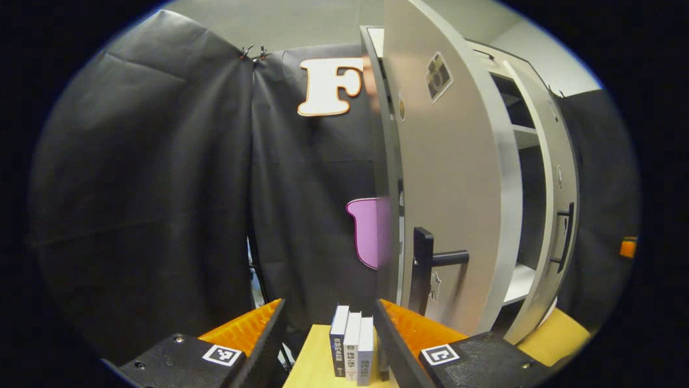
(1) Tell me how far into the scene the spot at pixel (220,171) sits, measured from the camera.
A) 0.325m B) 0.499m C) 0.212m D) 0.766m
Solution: B)
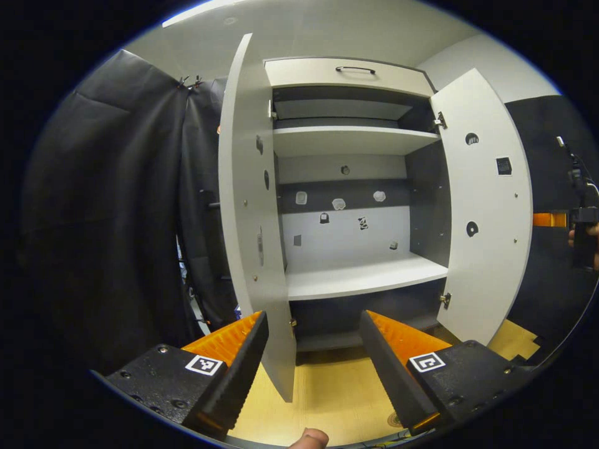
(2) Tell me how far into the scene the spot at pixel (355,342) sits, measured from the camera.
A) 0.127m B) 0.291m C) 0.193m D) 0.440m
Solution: D)
